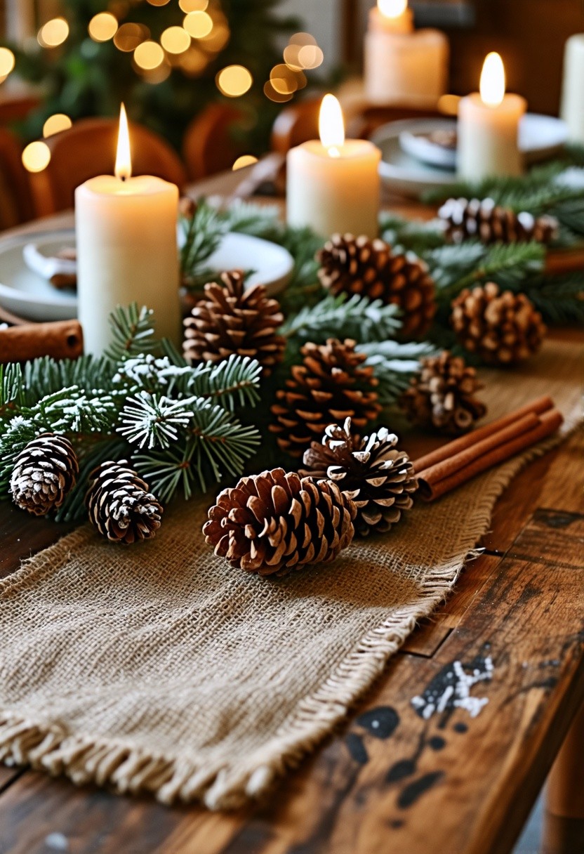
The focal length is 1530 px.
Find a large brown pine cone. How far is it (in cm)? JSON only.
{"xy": [280, 524], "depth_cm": 83.7}
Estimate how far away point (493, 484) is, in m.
0.971
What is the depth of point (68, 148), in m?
1.778
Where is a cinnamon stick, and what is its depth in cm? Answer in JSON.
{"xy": [492, 457], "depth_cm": 99.5}
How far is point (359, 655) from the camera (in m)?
0.794
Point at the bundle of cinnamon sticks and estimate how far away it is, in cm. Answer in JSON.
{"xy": [485, 449], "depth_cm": 99.5}
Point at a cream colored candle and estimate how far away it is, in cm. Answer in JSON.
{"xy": [126, 249], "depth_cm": 100.4}
